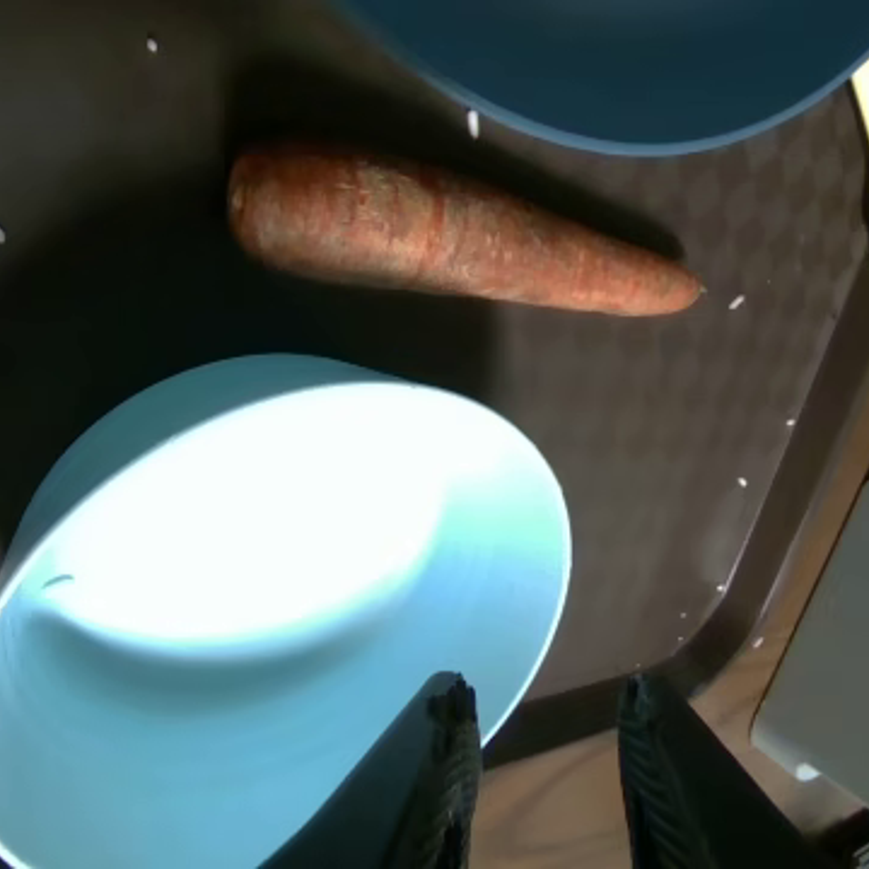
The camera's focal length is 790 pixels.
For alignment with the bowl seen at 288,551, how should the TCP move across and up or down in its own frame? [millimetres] Left: 60 mm, down: 37 mm.
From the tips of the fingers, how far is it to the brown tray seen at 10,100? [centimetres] 12.6 cm.
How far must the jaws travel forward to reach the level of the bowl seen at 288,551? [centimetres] 8.8 cm.
